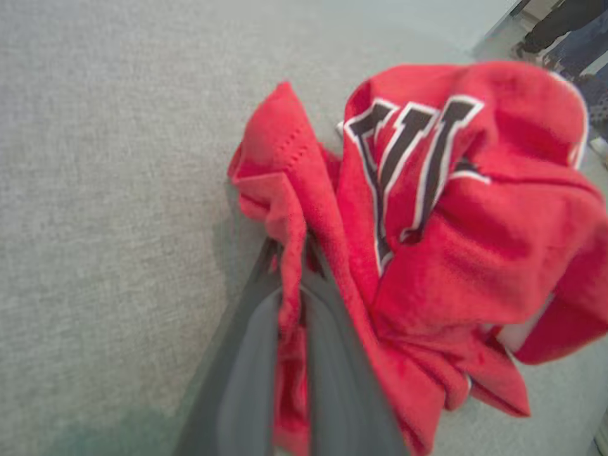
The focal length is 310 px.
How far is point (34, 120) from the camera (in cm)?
12.4
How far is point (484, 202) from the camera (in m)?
0.091
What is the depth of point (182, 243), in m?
0.124
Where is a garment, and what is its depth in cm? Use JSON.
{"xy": [455, 217], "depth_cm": 9.6}
